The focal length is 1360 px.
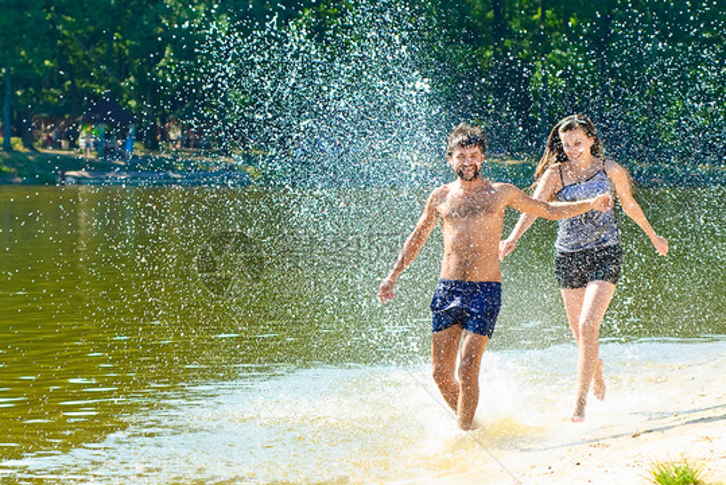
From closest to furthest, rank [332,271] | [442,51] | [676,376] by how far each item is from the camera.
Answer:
[676,376] < [332,271] < [442,51]

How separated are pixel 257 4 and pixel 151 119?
24.9 feet

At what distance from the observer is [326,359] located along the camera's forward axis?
1290 cm

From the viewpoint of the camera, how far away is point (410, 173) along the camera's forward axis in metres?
54.5

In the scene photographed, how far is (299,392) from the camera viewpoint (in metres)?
11.1

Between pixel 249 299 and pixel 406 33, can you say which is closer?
pixel 249 299

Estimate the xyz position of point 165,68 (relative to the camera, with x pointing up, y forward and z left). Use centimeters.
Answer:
(762, 5918, 865)

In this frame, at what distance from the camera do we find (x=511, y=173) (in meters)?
55.9

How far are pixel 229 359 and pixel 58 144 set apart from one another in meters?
59.7

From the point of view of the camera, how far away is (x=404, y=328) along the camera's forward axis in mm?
15234

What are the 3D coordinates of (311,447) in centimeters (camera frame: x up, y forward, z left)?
(-137, 904, 34)

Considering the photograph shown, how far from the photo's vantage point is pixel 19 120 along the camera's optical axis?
238 feet

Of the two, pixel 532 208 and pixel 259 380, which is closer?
pixel 532 208

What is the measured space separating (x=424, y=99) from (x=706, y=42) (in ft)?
43.0

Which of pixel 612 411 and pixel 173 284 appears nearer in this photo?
pixel 612 411

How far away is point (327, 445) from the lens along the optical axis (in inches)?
359

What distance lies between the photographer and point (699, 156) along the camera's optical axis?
60137 mm

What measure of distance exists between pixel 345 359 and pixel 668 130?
152 ft

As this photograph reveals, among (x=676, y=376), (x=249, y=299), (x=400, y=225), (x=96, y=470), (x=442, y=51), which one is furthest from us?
(x=442, y=51)

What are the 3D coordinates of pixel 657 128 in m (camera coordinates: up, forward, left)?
(4.75, 57.51, -12.32)

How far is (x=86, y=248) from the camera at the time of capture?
26828 millimetres

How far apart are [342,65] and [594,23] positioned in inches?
617

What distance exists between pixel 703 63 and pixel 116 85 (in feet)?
86.7
